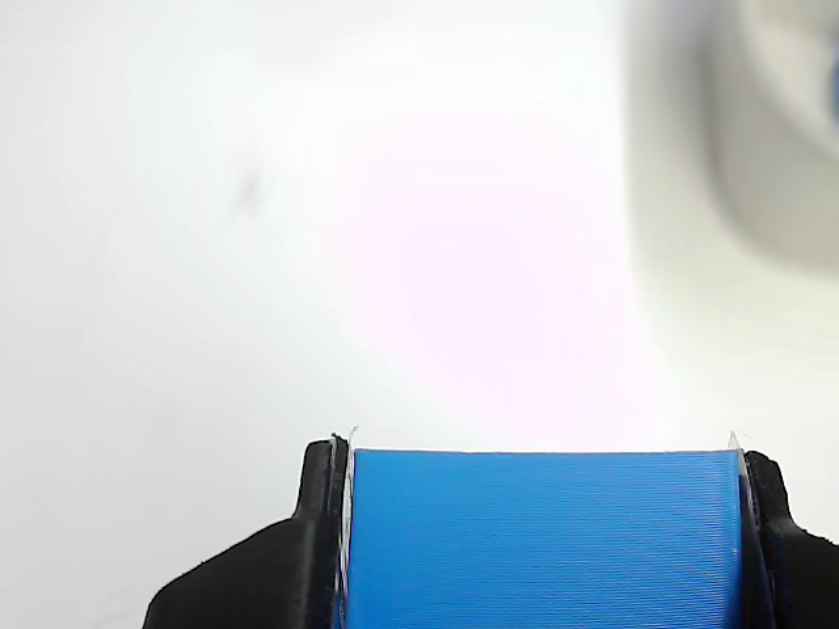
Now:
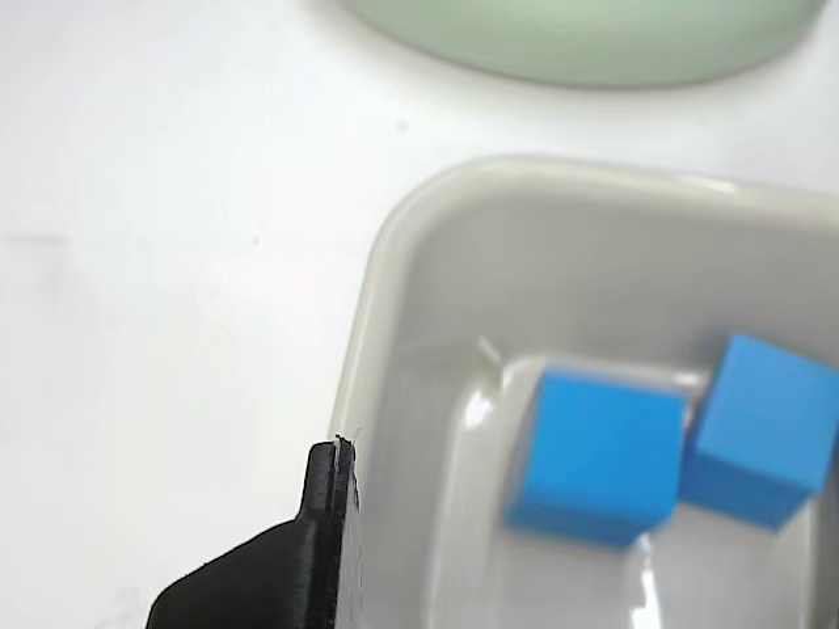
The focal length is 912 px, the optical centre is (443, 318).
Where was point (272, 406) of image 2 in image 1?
out of view
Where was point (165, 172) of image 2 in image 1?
out of view
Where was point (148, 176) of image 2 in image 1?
out of view
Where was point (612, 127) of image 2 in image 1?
out of view
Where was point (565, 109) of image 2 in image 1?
out of view
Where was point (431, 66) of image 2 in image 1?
out of view
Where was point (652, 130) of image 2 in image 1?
out of view
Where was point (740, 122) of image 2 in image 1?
out of view
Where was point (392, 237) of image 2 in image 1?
out of view
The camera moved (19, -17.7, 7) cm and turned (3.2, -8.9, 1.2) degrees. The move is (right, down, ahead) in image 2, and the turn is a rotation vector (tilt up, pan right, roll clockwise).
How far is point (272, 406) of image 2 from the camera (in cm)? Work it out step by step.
In image 1: out of view, so can't triangulate
Depth ≈ 33.2 cm
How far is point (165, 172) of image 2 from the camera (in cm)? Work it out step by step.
In image 1: out of view, so can't triangulate
Depth ≈ 38.9 cm
